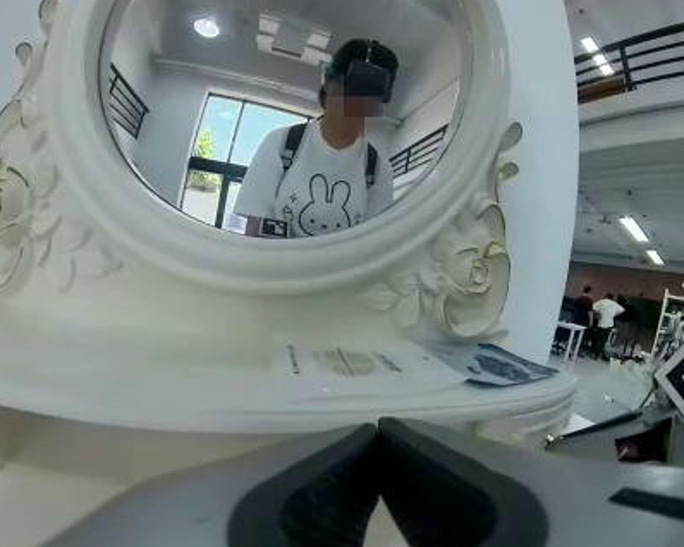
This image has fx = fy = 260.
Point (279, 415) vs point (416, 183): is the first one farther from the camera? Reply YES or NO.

NO

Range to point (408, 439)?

0.080 m

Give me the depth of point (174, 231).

0.199 m

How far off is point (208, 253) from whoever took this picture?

0.206 m

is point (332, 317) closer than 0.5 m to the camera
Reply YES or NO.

YES

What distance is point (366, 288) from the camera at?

0.259 m

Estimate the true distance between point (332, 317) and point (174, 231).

0.160 m

